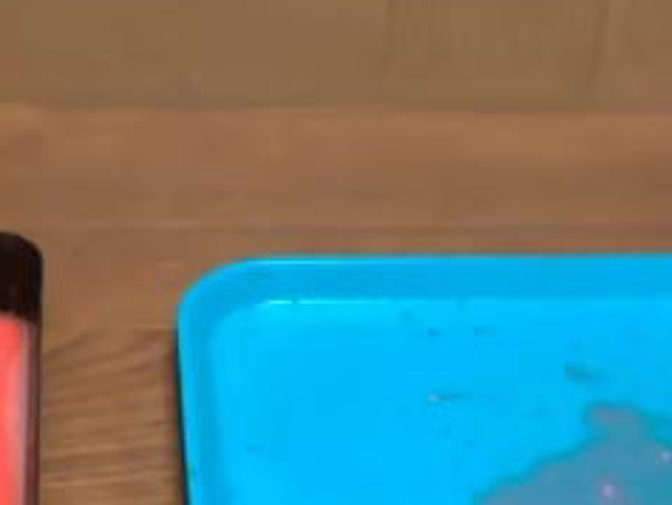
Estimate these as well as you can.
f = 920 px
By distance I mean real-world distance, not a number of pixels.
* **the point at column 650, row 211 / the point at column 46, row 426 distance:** 356 mm
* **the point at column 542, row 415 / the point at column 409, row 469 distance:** 66 mm
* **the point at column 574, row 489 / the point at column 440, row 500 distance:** 49 mm
